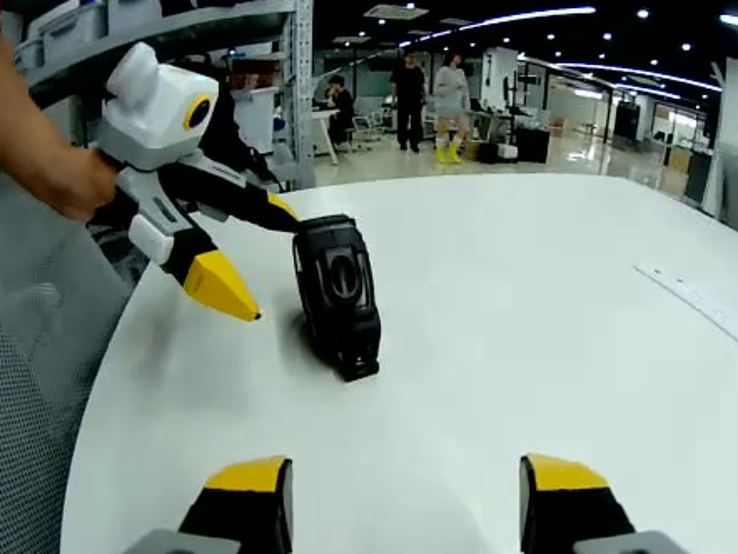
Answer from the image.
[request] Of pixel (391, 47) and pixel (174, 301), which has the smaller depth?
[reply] Pixel (174, 301) is closer to the camera.
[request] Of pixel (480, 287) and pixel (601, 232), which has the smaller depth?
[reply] Pixel (480, 287) is closer to the camera.
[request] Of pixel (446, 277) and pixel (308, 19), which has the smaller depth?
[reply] Pixel (446, 277) is closer to the camera.
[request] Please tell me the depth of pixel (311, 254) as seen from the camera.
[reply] I'd say 224mm.
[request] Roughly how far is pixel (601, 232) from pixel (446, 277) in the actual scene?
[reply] It's about 296mm.
